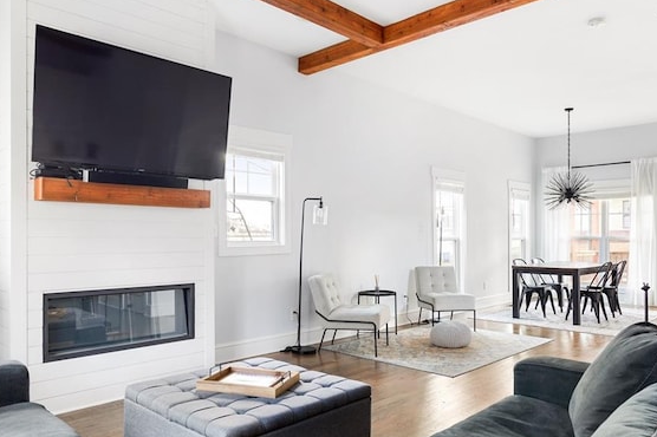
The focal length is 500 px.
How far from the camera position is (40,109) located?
10.3 ft

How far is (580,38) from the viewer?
4.89 meters

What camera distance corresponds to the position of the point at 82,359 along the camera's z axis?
3.47 metres

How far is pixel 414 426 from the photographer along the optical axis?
125 inches

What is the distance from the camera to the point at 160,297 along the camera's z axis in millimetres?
3966

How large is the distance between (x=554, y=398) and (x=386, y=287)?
13.8 ft

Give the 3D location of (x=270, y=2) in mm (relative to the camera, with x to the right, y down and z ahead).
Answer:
(-447, -1645, 3851)

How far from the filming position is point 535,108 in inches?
297

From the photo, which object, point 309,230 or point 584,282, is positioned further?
point 584,282

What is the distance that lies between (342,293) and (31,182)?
11.5 feet

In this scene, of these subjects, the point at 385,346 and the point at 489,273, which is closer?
the point at 385,346

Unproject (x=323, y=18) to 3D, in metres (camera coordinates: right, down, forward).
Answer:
(-0.04, -1.64, 4.14)

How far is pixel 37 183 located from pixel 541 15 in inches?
165

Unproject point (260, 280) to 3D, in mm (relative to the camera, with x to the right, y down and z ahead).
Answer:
(-681, 622, 5011)

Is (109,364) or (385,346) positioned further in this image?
(385,346)

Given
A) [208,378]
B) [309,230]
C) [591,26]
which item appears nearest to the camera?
[208,378]

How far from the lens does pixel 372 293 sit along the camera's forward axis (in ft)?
18.7

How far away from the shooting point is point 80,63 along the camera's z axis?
3263 millimetres

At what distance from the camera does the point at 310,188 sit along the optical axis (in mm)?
5535

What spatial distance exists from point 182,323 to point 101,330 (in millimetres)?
648

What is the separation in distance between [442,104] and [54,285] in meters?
5.71

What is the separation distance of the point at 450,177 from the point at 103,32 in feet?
17.3

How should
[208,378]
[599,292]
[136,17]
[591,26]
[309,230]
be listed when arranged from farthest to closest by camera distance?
[599,292]
[309,230]
[591,26]
[136,17]
[208,378]
